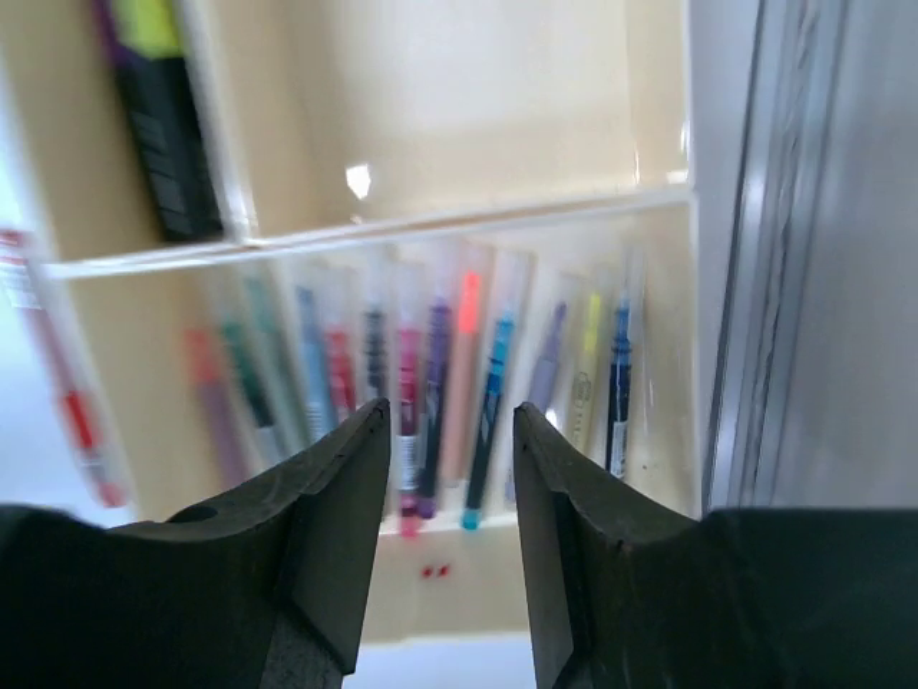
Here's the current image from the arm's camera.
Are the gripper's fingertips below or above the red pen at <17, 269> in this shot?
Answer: The gripper's fingertips appear below the red pen at <17, 269> in the shot.
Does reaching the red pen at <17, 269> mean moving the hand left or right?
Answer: The red pen at <17, 269> is positioned to the gripper's left.
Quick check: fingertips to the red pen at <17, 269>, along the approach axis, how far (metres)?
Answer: In the pointing direction, the distance still to close between the jaws and the red pen at <17, 269> is 0.118 m.
